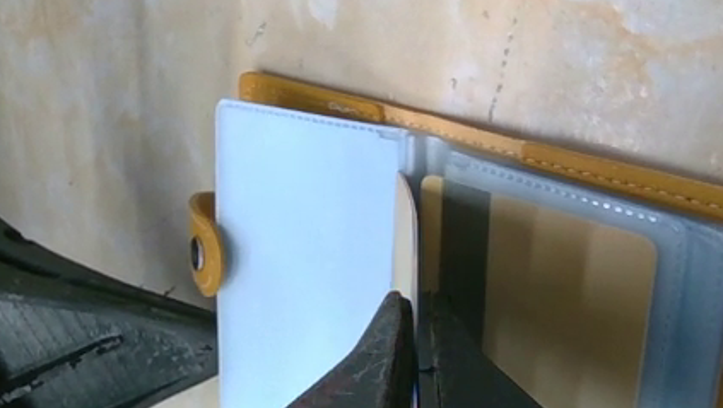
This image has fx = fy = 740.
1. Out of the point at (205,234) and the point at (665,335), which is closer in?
the point at (665,335)
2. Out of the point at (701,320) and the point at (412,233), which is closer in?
the point at (701,320)
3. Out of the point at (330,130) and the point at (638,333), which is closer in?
the point at (638,333)
